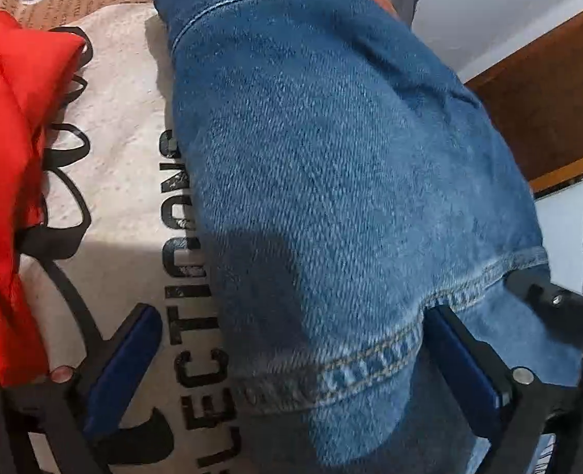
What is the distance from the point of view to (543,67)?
119.4 centimetres

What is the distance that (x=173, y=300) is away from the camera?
0.368 feet

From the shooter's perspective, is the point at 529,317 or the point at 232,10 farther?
the point at 529,317

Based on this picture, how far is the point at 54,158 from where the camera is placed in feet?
0.383

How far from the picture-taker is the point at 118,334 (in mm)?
86

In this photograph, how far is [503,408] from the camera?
0.060 m

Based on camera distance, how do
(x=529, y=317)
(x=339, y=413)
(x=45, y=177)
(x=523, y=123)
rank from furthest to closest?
(x=523, y=123), (x=529, y=317), (x=45, y=177), (x=339, y=413)

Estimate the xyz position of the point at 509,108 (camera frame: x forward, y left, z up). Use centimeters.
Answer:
(144.4, -129.6, 73.6)

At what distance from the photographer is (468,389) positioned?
0.247ft

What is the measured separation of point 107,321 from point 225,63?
0.101 meters

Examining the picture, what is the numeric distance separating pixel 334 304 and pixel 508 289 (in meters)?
0.129

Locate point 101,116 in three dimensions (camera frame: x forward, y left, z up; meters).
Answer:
(0.127, 0.093, 0.058)

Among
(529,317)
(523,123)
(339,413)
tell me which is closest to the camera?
(339,413)

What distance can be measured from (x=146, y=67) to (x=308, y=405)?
0.169 meters

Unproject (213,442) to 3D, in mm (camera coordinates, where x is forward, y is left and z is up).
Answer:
(106, 31, -83)

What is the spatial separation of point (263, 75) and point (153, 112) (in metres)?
0.067

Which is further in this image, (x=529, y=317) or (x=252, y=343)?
(x=529, y=317)

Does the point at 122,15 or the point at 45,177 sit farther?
the point at 122,15

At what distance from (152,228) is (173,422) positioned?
0.248 feet

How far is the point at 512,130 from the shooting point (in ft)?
4.745

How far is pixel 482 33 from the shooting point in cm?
131.8

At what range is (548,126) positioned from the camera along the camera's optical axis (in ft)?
4.076

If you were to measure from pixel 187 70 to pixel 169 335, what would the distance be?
3.93 inches
